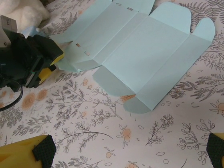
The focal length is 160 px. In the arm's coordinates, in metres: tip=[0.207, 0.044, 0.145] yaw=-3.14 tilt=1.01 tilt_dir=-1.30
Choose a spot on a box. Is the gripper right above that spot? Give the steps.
Box: at (136, 53)
Where the gripper would land: (171, 156)
Offset right in the picture ≈ -0.040 m
Offset up in the picture ≈ 0.180 m
Picture right, in the arm's axes = (cos(yaw), sin(yaw)) = (cos(-3.14), sin(-3.14)) = (-1.000, -0.002)
Picture up, in the arm's axes = (-sin(yaw), cos(yaw)) = (0.002, -1.000)
Move = offset right × picture right + offset up × picture up = -0.040 × (-1.000, -0.002) + 0.180 × (0.002, -1.000) = (0.040, -0.180) m
Goal = tip + move = (0.207, 0.044) + (0.040, -0.180) = (0.247, -0.136) m
Length of the move = √(0.040² + (-0.180)²) = 0.184 m
Lined up (within 0.02 m)? 0.184 ≥ 0.02, so no
